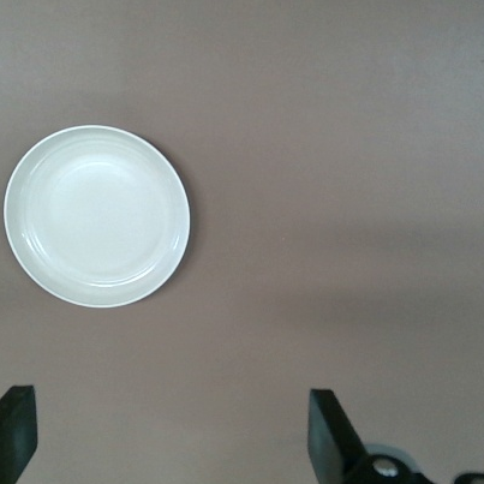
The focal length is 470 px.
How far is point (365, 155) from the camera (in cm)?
50.0
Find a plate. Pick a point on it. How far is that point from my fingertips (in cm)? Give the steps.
Where the fingertips would meet: pixel (176, 399), depth ≈ 16.4 cm
Plate: pixel (96, 203), depth ≈ 51.1 cm
Ahead = object depth − fingertip depth = 51.1 − 16.4 = 34.7 cm
Right of the fingertips ≈ -11.1 cm
Down from the fingertips ≈ -8.9 cm
Straight-line distance = √(ahead² + right² + down²) = √(34.7² + (-11.1)² + (-8.9)²) = 37.5 cm
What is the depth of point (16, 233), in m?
0.50
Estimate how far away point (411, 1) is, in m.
0.47
